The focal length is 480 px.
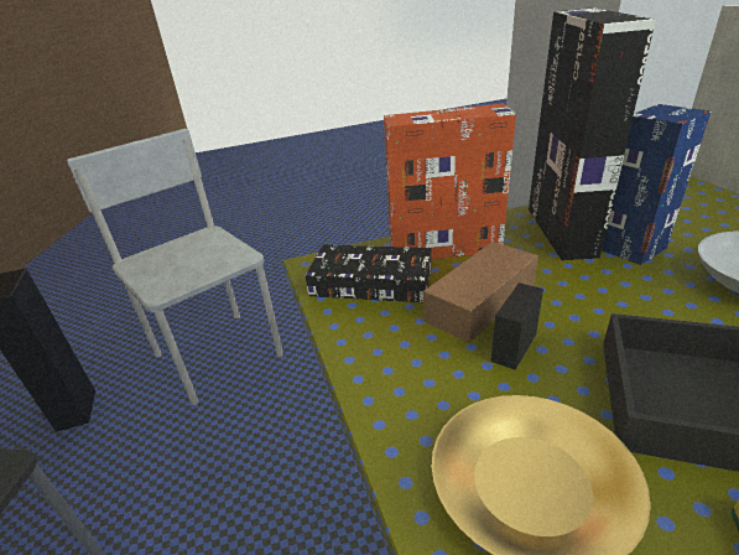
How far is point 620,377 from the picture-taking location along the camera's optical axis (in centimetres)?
46.5

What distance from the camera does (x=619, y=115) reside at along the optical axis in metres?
0.622

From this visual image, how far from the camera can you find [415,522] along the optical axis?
394 mm

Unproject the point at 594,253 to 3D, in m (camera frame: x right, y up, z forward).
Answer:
(0.336, 0.035, 0.726)

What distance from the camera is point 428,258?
2.278 feet

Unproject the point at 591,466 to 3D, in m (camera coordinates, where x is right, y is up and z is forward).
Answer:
(0.198, -0.169, 0.422)

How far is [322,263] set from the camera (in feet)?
2.311

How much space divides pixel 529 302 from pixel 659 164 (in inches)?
11.18

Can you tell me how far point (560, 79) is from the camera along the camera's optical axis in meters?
0.711

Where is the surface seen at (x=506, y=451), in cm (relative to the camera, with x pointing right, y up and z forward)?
(12.9, -16.4, 44.4)

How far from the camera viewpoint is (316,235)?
112.41 inches

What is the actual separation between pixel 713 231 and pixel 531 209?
27.5 centimetres

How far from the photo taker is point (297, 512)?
4.417 feet

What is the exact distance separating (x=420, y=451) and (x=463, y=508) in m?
0.077

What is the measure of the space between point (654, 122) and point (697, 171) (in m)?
0.424

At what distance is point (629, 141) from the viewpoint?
2.161 ft
